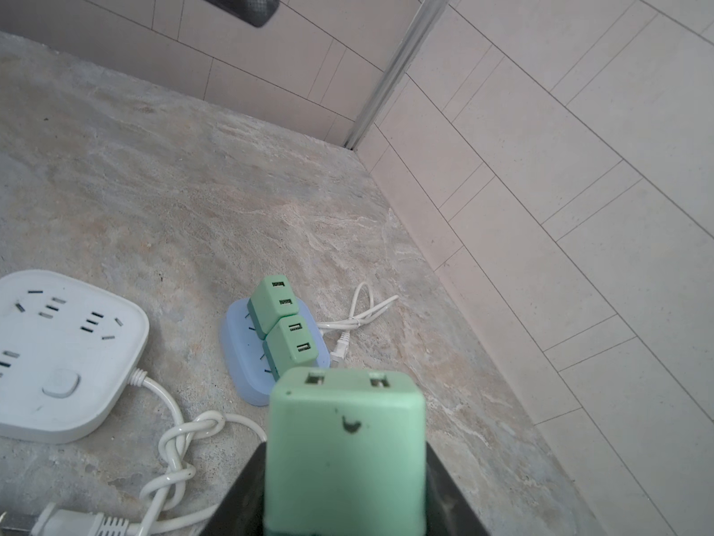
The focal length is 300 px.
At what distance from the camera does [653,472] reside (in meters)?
0.463

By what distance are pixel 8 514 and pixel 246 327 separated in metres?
0.174

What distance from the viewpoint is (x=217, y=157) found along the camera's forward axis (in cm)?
45.2

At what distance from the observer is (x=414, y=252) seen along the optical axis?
0.662m

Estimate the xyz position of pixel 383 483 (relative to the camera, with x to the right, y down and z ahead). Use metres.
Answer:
(0.006, 0.049, 0.070)

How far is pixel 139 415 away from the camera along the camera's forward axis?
0.211m

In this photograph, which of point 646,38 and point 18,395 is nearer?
point 18,395

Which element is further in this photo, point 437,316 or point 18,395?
point 437,316

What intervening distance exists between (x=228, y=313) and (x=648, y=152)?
0.603m

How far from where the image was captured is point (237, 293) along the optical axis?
1.080ft

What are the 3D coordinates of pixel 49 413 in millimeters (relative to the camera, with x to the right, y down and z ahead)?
(-184, 81, 162)

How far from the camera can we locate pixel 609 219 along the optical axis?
0.502 metres

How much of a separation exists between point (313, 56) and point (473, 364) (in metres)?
0.644

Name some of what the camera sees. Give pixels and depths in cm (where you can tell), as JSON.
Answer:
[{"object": "white cord", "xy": [189, 429]}, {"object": "green plug", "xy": [345, 445], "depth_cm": 7.0}, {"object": "blue socket block", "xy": [242, 371], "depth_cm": 25.2}]

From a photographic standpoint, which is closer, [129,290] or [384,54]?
[129,290]

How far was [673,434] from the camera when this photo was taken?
452 millimetres

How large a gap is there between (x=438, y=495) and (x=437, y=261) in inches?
25.56

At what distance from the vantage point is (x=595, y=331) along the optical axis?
513mm
